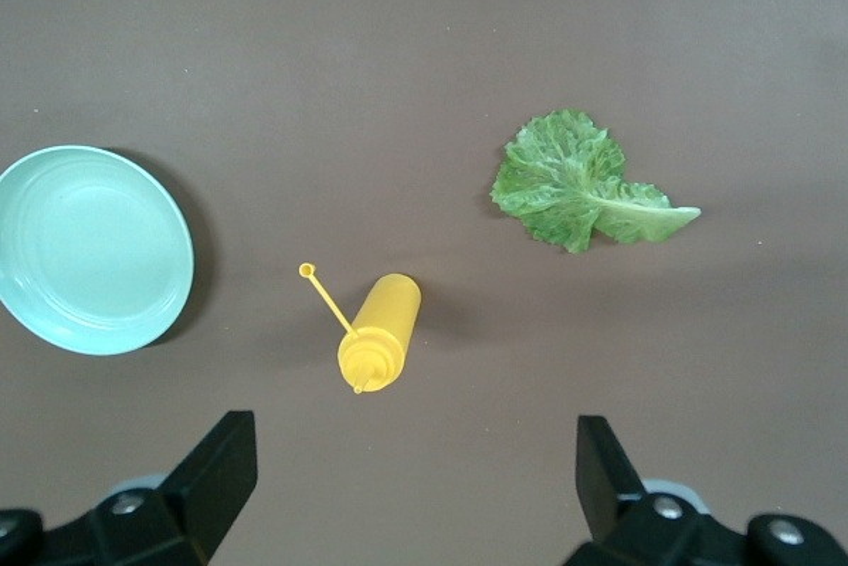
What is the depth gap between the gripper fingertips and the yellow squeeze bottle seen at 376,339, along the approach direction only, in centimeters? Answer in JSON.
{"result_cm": 21.5}
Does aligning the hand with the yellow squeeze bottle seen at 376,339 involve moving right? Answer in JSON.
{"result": false}
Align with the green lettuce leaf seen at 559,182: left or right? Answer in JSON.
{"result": "right"}
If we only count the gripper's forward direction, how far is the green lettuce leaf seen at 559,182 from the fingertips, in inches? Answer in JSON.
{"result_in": 12.9}
